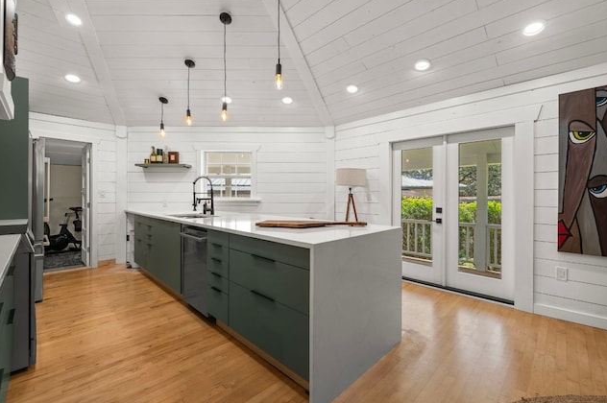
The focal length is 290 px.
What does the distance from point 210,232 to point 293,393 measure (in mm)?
1286

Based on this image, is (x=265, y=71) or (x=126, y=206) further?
(x=126, y=206)

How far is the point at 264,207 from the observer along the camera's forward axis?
471 centimetres

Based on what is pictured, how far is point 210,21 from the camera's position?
300 cm

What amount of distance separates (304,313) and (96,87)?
426 cm

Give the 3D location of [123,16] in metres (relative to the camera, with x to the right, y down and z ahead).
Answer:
(-1.87, -1.92, 2.96)

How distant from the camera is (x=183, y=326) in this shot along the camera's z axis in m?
2.40

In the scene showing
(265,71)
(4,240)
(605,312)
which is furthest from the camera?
(265,71)

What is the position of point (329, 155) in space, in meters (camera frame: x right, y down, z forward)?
(0.42, -0.73, 4.58)

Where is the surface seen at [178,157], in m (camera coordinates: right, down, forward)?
(-2.02, -0.71, 4.60)

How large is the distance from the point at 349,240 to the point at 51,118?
15.5ft

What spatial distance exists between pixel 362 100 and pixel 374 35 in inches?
38.9

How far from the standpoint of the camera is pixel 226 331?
2.30 m

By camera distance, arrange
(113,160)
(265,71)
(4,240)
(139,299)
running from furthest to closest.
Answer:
(113,160), (265,71), (139,299), (4,240)

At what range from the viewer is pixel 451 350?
205cm

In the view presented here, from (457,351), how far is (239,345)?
61.8 inches

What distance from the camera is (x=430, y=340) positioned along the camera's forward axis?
2195 mm

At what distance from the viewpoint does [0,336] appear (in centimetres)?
127

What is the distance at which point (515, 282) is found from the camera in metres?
2.82

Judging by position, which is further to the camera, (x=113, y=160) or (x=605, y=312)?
(x=113, y=160)

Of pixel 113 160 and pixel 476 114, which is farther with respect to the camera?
pixel 113 160

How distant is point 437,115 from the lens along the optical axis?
11.1 ft

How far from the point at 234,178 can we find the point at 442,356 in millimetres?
3833
